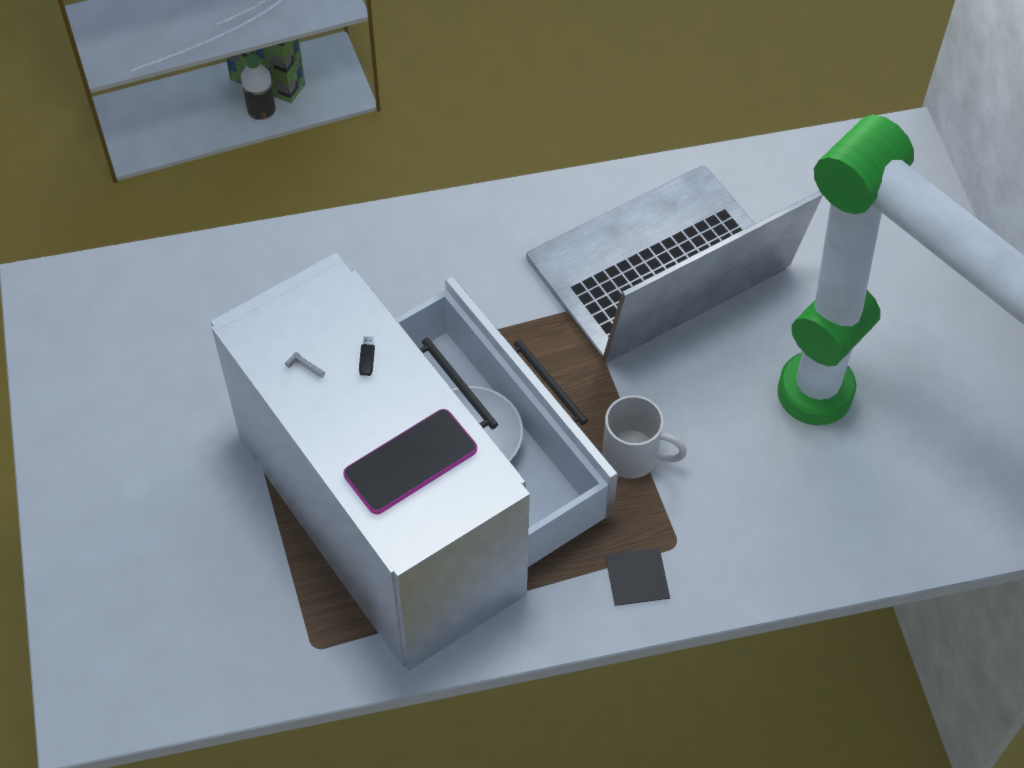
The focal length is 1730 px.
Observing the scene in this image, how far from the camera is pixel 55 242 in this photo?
11.906 ft

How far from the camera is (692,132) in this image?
3795 millimetres

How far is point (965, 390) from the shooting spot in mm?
2336

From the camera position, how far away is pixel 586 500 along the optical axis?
2132 mm

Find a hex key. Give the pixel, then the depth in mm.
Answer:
[304,363], 2026 mm

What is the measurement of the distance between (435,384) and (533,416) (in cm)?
23.9

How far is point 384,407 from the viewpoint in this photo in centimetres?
200.3

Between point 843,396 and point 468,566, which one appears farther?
point 843,396

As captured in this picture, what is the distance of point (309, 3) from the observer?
141.44 inches

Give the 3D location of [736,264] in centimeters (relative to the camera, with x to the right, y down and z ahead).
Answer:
(29.9, -15.9, 230.4)

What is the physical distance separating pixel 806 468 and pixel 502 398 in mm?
410

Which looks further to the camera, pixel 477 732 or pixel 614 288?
pixel 477 732

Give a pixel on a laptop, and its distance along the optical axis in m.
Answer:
(655, 245), 2.445 m

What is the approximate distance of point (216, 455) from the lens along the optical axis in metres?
2.277

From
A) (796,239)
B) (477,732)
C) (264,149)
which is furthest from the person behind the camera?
(264,149)

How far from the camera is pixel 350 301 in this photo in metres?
2.082

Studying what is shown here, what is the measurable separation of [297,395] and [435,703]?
122.4 centimetres

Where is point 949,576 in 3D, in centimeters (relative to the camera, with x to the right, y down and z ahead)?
(55.5, 24.4, 219.0)

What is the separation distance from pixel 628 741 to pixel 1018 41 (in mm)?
1422
